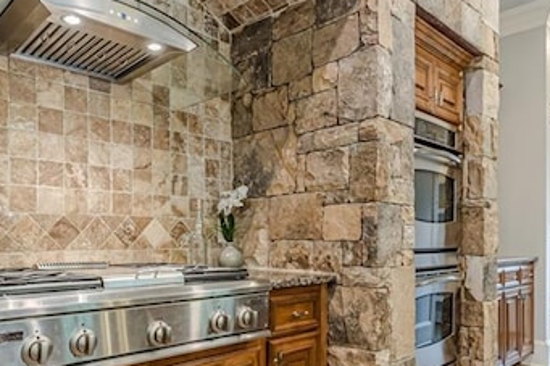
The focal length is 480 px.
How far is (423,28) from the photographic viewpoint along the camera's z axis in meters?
2.56

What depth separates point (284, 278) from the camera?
1.92m

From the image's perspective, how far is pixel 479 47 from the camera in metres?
2.92

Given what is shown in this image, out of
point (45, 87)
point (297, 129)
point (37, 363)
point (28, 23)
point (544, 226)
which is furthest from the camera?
point (544, 226)

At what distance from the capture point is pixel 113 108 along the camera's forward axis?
6.94 ft

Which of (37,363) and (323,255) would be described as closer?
(37,363)

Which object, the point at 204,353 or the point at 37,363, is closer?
the point at 37,363

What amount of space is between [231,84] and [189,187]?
1.92ft

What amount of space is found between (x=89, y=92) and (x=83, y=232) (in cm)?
61

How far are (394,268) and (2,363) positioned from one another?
1513mm

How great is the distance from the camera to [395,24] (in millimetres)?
2192

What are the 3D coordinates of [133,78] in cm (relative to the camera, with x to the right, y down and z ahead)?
(-64, -46, 210)

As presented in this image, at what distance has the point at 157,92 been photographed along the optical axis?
230cm

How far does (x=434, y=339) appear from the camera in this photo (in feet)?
8.75

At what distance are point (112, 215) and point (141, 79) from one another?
0.65 metres

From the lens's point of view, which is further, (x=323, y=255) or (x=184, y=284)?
(x=323, y=255)

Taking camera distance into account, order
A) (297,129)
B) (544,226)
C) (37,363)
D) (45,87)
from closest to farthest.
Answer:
(37,363) < (45,87) < (297,129) < (544,226)

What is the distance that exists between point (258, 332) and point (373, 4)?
1.41 m

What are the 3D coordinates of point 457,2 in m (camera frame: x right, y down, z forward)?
(0.94, -0.94, 2.73)

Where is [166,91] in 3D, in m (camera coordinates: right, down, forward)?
(-0.54, -0.45, 2.33)

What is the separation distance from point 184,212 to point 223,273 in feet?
2.28

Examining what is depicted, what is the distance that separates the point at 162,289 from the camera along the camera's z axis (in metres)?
1.43

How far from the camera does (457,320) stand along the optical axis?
289 cm
